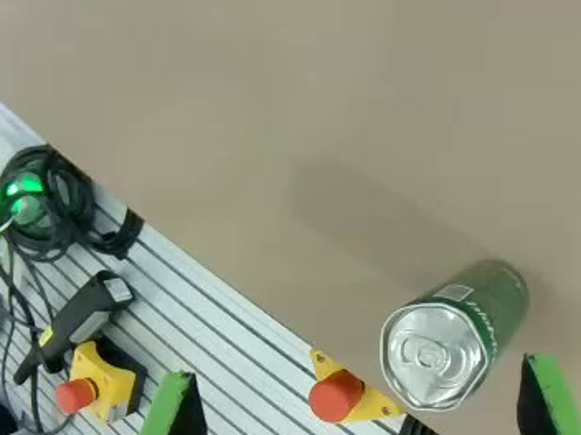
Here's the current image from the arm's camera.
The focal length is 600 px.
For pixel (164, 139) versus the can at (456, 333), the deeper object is pixel (164, 139).
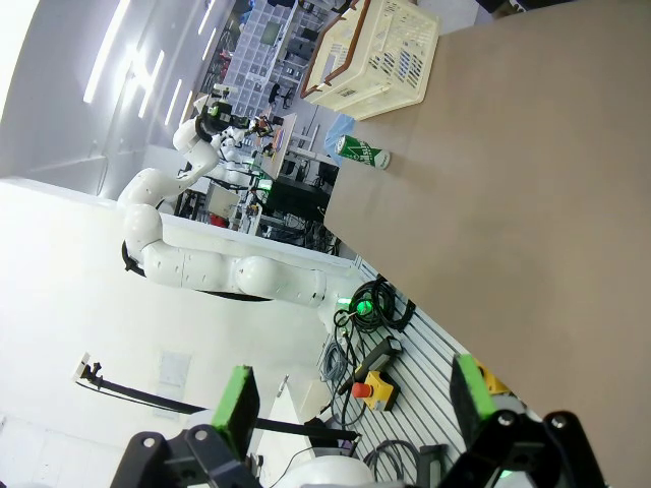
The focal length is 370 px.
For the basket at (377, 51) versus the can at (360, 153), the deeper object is the can.
